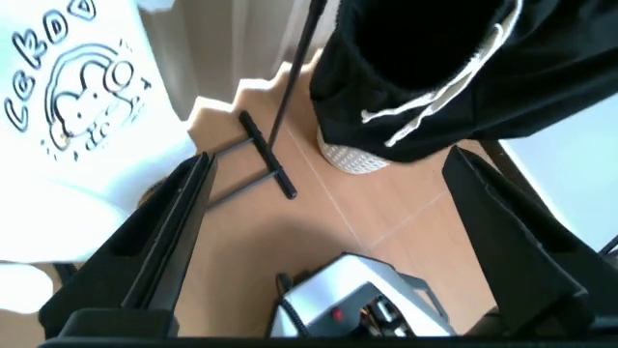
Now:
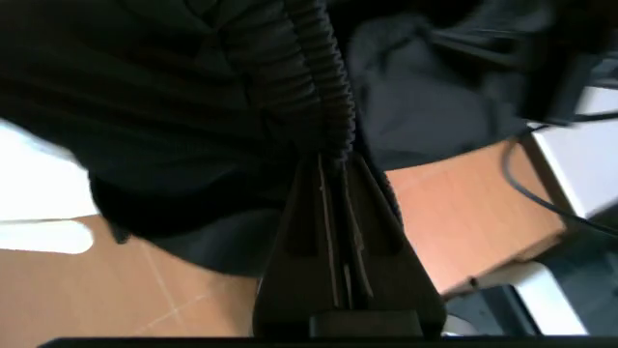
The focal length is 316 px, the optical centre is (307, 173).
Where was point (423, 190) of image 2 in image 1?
[417, 225]
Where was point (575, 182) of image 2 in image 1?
[556, 204]
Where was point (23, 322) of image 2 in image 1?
out of view
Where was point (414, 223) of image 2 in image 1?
[414, 261]
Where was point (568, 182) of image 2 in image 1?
[549, 205]
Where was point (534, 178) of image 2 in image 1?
hidden
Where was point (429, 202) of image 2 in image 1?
[425, 237]
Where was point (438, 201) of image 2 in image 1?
[434, 235]
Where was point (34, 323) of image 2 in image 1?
out of view
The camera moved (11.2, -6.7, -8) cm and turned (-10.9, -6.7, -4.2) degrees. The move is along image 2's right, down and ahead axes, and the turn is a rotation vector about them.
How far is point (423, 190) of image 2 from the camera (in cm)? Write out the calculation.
Match in image 1: (417, 225)
Lens distortion: small
Corrected for the turn = (417, 225) rotated by (10.9, 6.7, 4.2) degrees = (456, 175)
Shift in x = 456 - 423 = 33 px
Pixels from centre = 456 - 307 = 149 px
Depth = (focal length × move right - pixels from centre × move ahead) / shift = (316 × 11.2 - 149 × (-8)) / 33 = (3539.2 - (-1192)) / 33 = 4731.2 / 33 = 143.4 cm
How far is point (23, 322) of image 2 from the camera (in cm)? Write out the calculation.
Match in image 1: out of view, so can't triangulate
Estimated depth ≈ 117.2 cm
